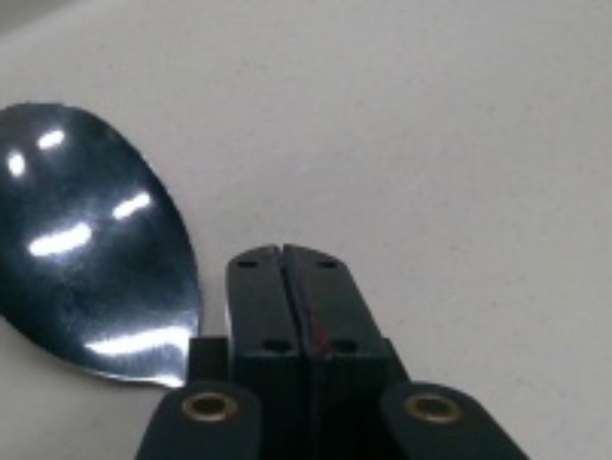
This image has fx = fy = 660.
Q1. I'm trying to tell which is farther from the camera, the point at (217, 226) or the point at (226, 412).
A1. the point at (217, 226)

Q2. Does the point at (141, 303) or the point at (576, 169) sit farther from the camera?
A2. the point at (576, 169)

Q3. Where in the image can you see the spoon?
A3. (74, 251)

